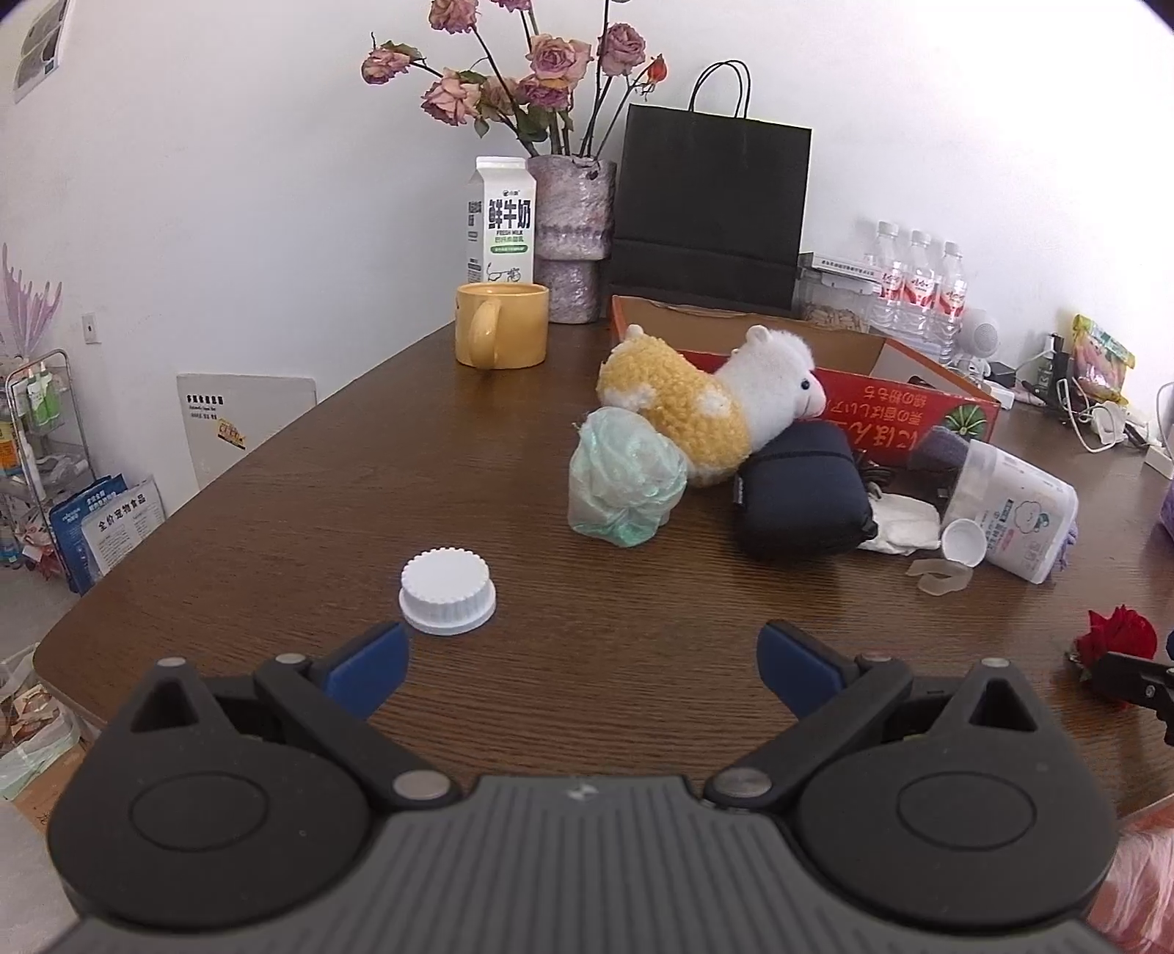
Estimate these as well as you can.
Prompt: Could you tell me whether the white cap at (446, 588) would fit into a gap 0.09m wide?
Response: yes

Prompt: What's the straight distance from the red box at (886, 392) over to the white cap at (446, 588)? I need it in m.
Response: 0.338

